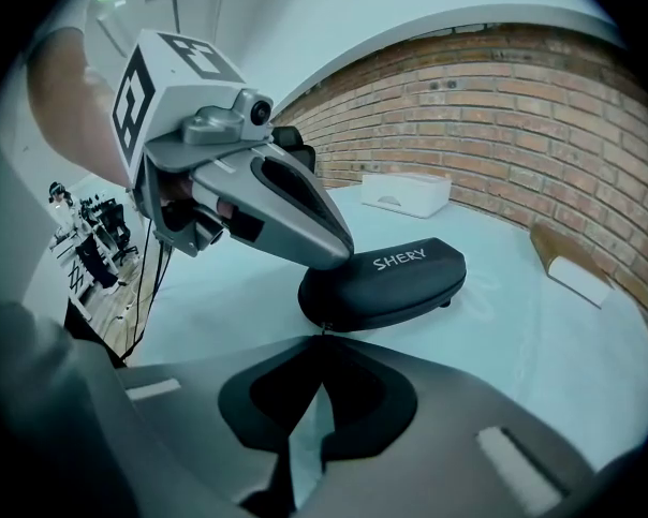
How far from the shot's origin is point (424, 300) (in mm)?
107

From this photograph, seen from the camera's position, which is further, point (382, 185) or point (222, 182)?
point (382, 185)

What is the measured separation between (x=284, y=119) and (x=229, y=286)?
1801 mm

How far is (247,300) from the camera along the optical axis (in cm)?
17.3

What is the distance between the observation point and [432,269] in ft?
0.373

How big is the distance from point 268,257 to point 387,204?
0.327m

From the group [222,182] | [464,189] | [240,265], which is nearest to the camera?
[222,182]

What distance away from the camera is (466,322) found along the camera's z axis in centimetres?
12.3

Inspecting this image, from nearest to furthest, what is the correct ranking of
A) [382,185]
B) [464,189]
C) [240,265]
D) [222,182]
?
[222,182] < [240,265] < [382,185] < [464,189]

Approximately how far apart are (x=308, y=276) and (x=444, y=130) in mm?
720

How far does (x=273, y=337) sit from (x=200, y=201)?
0.124 m

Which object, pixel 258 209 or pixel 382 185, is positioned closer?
pixel 258 209

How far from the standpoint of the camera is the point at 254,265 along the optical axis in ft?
0.763

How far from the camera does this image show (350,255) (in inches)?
4.68

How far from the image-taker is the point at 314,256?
0.366 feet

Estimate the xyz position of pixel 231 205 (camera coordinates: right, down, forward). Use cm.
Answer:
(-5.8, -3.3, 9.1)

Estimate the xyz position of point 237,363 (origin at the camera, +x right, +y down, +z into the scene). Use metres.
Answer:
(-0.074, 0.089, 0.116)

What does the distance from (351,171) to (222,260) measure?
891 millimetres

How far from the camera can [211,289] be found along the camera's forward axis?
193mm

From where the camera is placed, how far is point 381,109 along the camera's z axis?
570 mm

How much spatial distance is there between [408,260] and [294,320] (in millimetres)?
115

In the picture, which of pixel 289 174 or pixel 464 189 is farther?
pixel 464 189

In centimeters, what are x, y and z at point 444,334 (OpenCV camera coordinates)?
(10.8, 6.8, 11.9)
